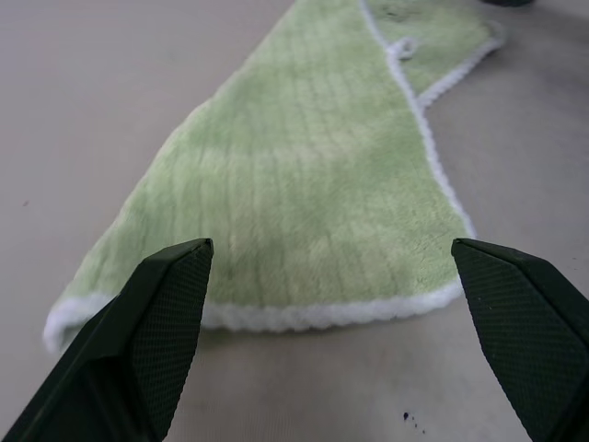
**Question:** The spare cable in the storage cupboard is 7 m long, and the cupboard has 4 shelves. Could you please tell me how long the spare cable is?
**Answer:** 7 m

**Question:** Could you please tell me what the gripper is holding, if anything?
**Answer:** Nothing, as far as I can see.

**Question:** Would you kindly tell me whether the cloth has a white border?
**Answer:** Yes, the cloth has a white border along its edges.

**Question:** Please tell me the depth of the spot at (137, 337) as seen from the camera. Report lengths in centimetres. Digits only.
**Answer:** 6.0

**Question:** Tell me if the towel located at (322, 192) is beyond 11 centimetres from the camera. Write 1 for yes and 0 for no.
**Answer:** 1

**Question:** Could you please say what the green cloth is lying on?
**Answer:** A flat, greyish surface.

